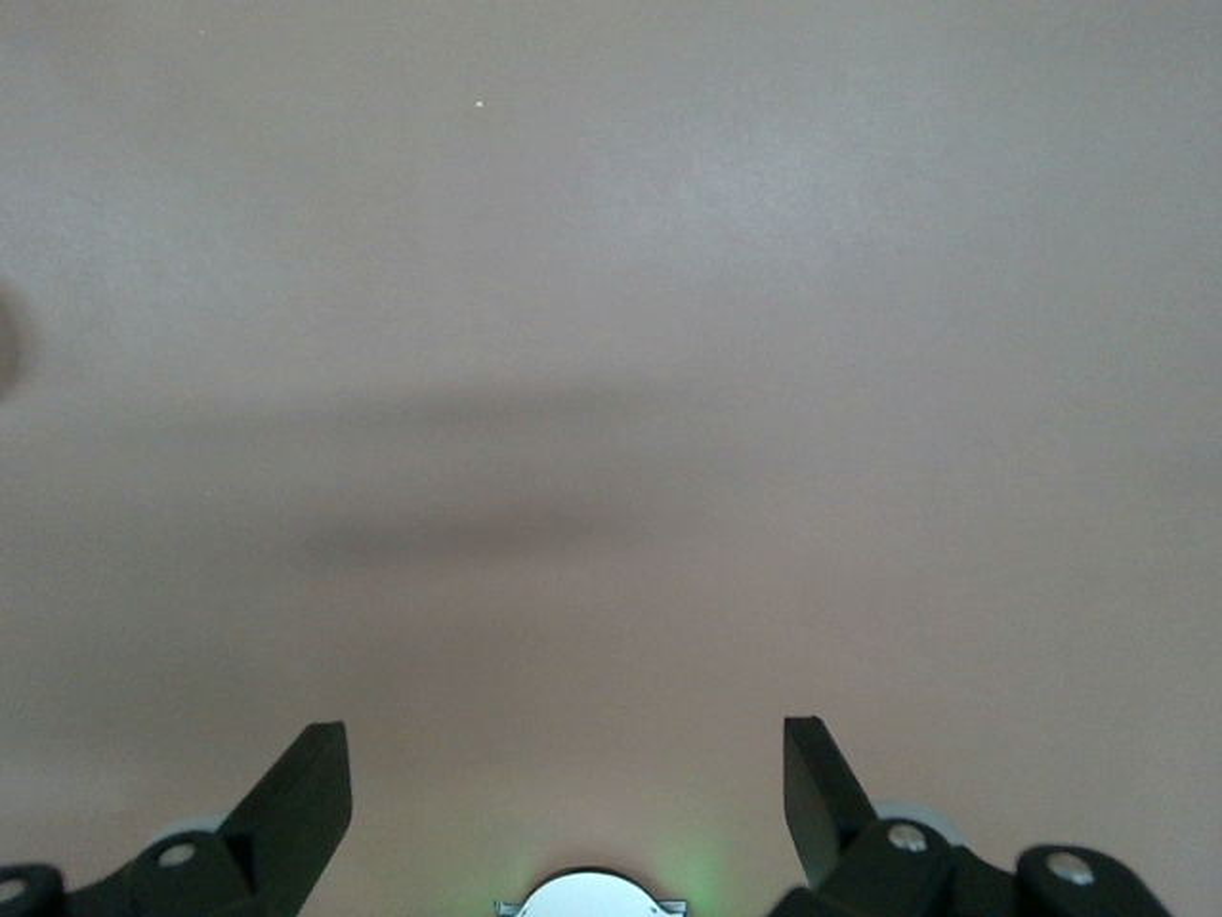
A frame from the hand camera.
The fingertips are 45.0 centimetres off the work surface.
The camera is 59.6 centimetres above the work surface.
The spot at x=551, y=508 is 0.0 centimetres above the work surface.
